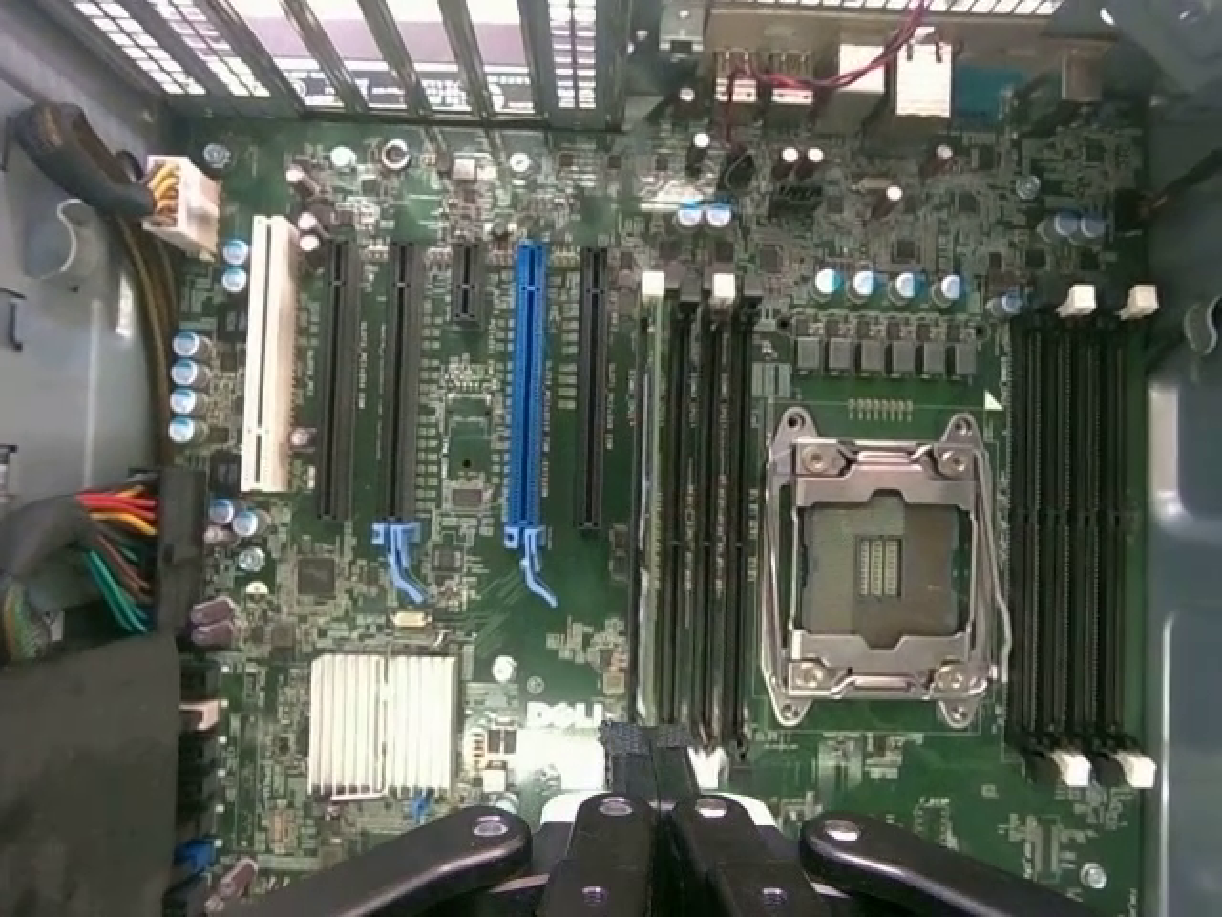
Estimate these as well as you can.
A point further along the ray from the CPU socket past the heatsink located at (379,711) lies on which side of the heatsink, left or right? left
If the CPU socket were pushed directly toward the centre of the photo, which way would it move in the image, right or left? left
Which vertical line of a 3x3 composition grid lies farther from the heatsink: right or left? right
